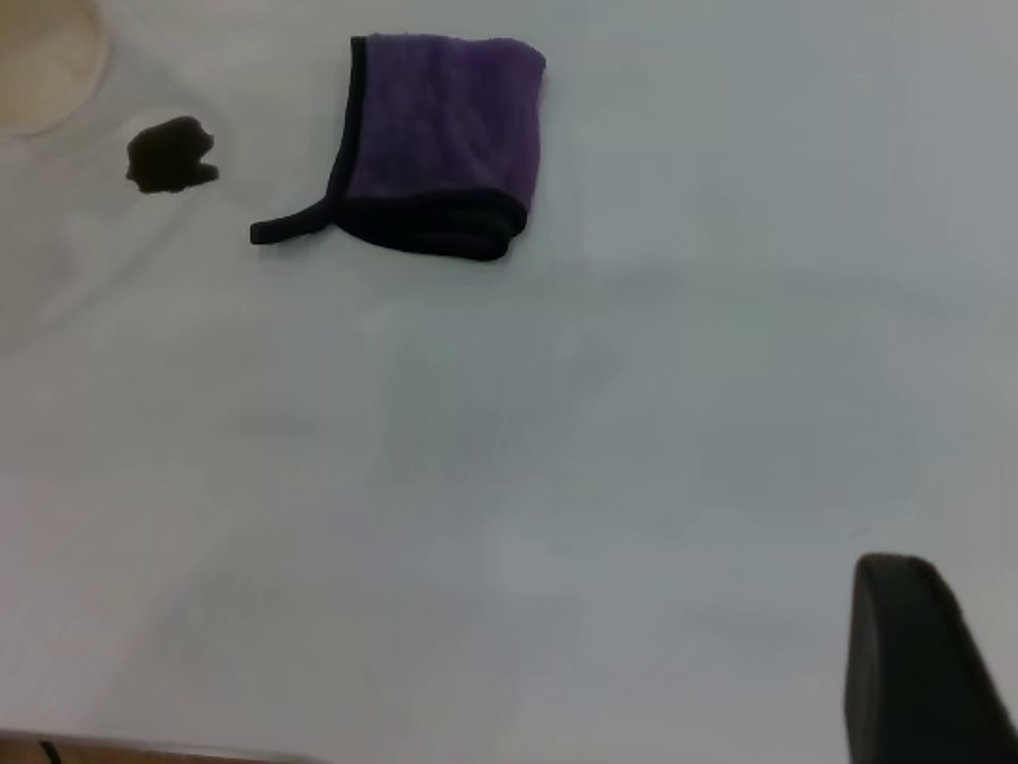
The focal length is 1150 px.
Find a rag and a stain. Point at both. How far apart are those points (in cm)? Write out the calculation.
Rag: at (440, 139), depth ~ 56.0 cm
Stain: at (173, 156), depth ~ 58.7 cm
Offset in the image plane ~ 13.8 cm
Depth offset = 58.7 - 56.0 = 2.7 cm
Distance = sqrt(offset in the image plane**2 + depth offset**2) = sqrt(13.8**2 + 2.7**2) = 14.1 cm
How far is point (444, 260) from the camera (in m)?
0.554
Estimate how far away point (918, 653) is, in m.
0.101
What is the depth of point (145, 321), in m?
0.539
